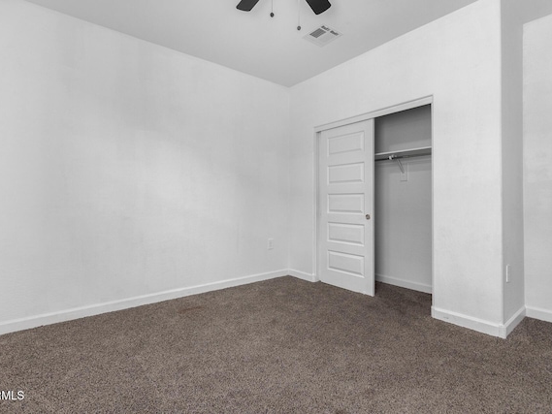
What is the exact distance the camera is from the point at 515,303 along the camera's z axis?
2.66 m

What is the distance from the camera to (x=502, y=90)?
2.44 m

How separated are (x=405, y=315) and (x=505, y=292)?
807mm

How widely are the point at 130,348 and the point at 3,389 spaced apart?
687 mm

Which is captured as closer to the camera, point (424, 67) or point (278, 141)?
point (424, 67)

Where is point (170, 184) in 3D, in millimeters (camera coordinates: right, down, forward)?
(-1151, -241, 3184)

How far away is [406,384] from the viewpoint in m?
1.73

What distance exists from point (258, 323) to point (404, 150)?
243 centimetres

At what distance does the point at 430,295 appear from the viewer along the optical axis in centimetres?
343

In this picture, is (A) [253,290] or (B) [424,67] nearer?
(B) [424,67]

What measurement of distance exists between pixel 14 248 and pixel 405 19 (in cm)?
392

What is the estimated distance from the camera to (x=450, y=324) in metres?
2.63

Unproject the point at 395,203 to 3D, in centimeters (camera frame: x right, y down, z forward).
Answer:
(153, -5, 389)

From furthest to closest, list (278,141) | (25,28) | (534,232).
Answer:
(278,141) → (534,232) → (25,28)

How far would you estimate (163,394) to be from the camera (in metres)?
1.60

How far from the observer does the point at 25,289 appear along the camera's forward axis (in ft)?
7.82

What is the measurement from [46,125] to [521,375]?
3.90 m

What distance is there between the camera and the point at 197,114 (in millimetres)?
3398

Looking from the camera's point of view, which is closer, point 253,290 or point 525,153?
point 525,153

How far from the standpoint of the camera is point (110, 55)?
2.80 metres

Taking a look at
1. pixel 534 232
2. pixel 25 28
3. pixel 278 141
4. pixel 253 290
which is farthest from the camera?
pixel 278 141

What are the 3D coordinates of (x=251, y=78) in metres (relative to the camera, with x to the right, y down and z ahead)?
(-0.33, -1.70, 3.91)

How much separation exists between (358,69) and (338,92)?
1.13ft
